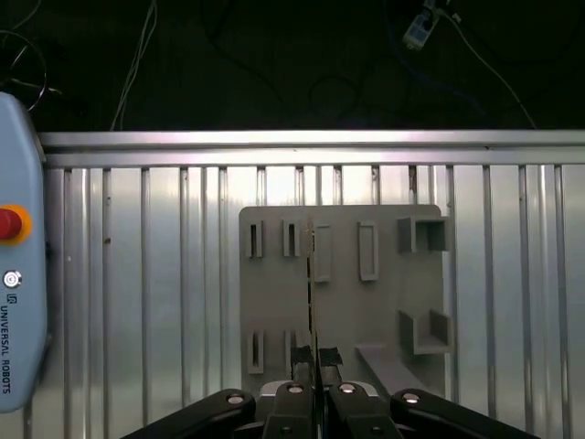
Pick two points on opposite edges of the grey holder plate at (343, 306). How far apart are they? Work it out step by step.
Real size ≈ 20.6 cm
Edge pixels: (240, 301), (441, 298)
Apparent size = √((441 - 240)² + (301 - 298)²) = 201 px
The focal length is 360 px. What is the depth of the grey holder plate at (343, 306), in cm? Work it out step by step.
Depth = focal length × real size / apparent size = 360 × 20.6 / 201 = 36.9 cm
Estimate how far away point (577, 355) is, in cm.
38.0
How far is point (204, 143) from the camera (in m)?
0.374
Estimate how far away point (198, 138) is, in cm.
37.3
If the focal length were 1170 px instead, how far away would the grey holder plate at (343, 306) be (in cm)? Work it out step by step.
Depth = focal length × real size / apparent size = 1170 × 20.6 / 201 = 119.9 cm
